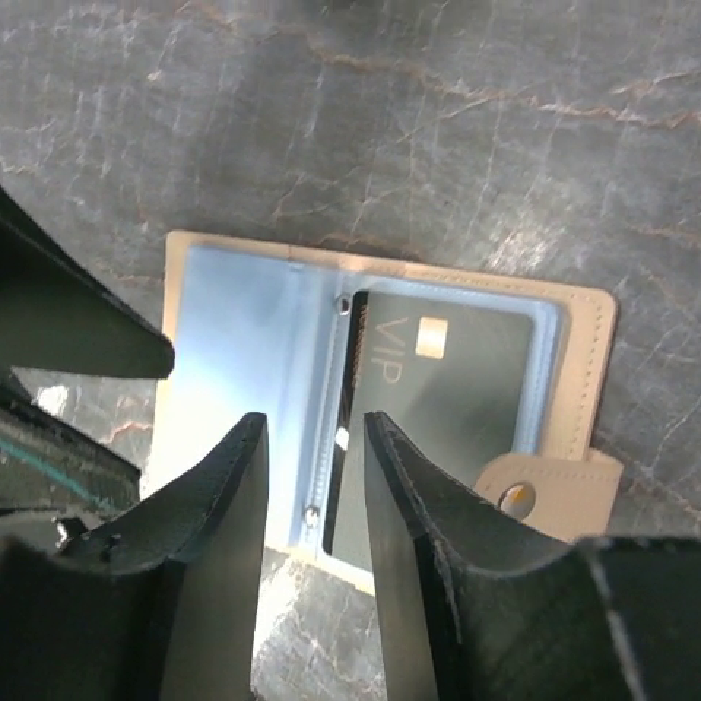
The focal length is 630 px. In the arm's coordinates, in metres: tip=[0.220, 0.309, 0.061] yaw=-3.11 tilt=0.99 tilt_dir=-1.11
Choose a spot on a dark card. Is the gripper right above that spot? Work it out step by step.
Dark card: at (438, 351)
Going straight down, the gripper lands at: (410, 405)
Error right in the image ~ 0.013 m
Error up in the image ~ 0.017 m
Image right, in the arm's axes = (cos(yaw), sin(yaw)) = (cos(-3.11), sin(-3.11)) = (-1.000, -0.032)
Image up, in the arm's axes = (-sin(yaw), cos(yaw)) = (0.032, -1.000)
Move = error right * image right + error up * image up = 0.013 * (-1.000, -0.032) + 0.017 * (0.032, -1.000) = (-0.012, -0.017) m
Goal = tip + move = (0.220, 0.309) + (-0.012, -0.017) = (0.208, 0.292) m
Length of the move = sqrt((-0.012)**2 + (-0.017)**2) = 0.021 m
Lined up (within 0.02 m)? 0.021 >= 0.02, so no
